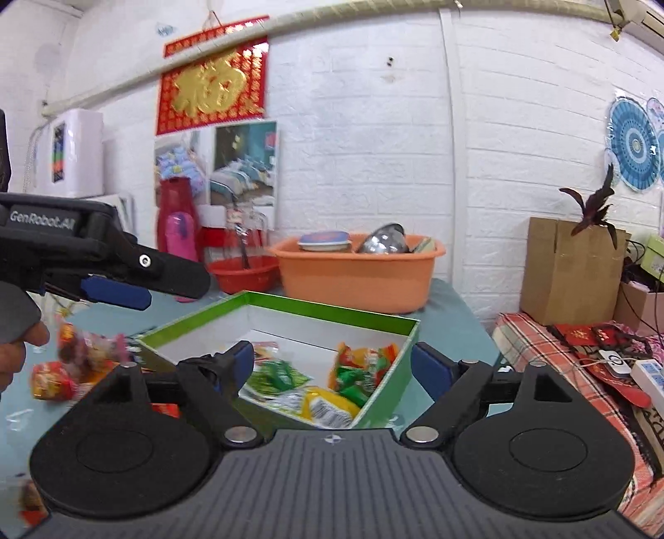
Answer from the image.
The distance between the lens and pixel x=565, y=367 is 430 mm.
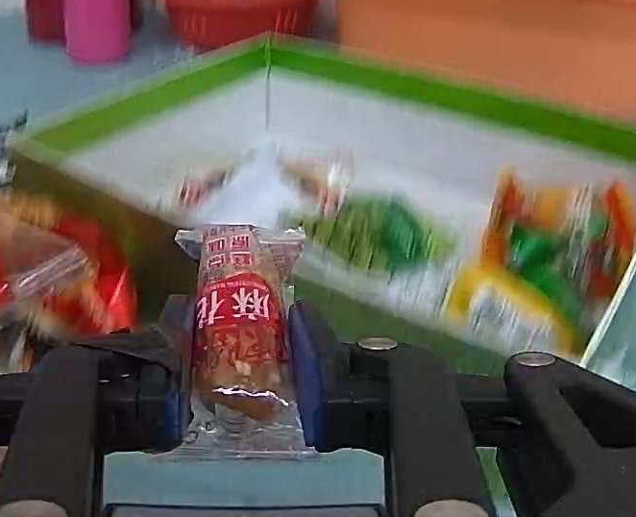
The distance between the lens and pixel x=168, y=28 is 746 mm.
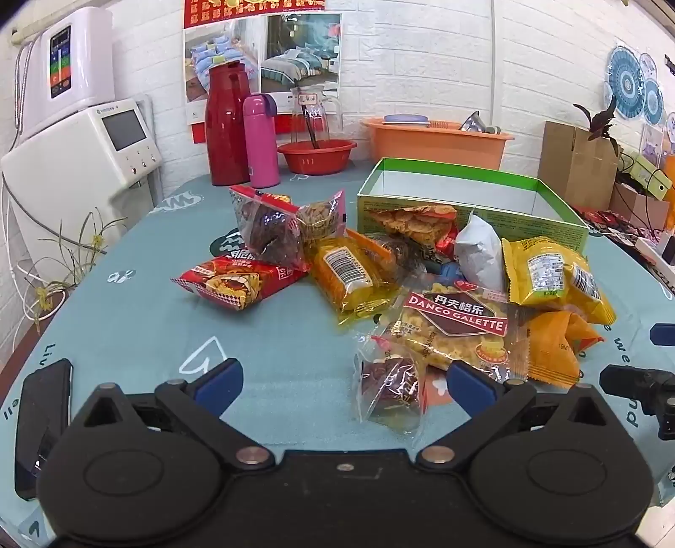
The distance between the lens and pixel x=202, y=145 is 718 mm.
